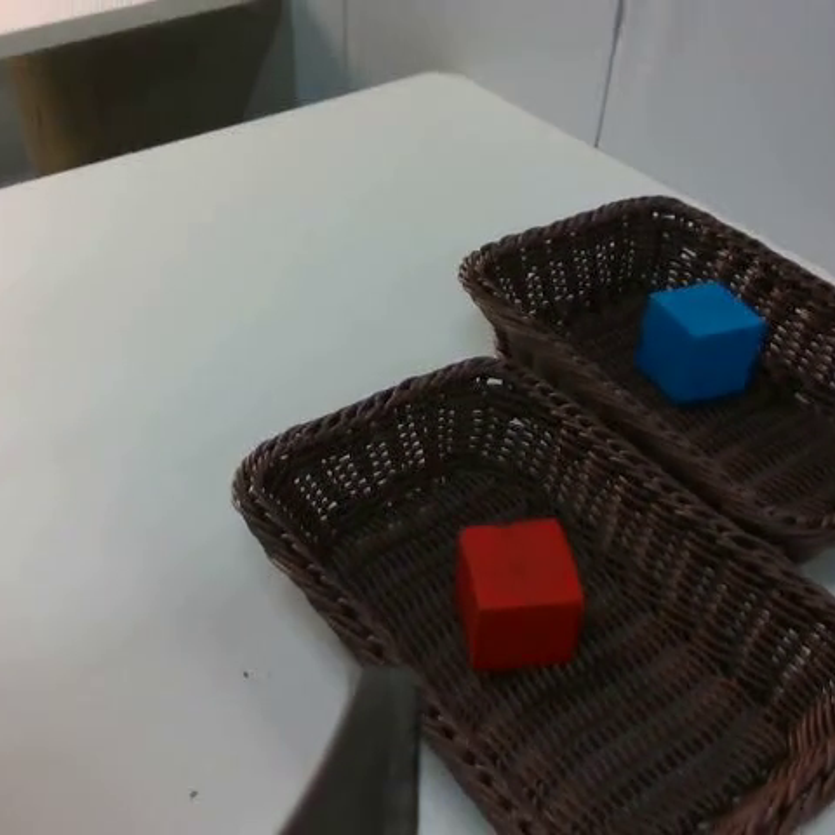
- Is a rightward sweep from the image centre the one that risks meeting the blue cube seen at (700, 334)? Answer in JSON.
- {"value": "yes"}
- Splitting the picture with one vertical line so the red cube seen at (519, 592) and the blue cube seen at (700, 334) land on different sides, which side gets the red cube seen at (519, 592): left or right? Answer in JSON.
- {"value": "left"}
